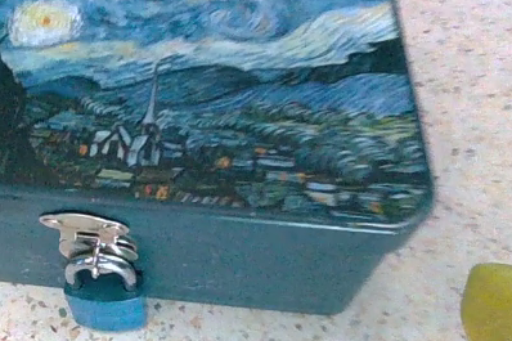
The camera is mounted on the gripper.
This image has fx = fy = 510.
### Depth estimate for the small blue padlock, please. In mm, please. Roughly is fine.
156

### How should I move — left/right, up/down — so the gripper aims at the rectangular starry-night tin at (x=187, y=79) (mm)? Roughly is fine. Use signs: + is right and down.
-7, -14

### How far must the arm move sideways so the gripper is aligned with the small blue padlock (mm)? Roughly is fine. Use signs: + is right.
-33

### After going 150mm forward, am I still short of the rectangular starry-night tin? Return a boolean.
false

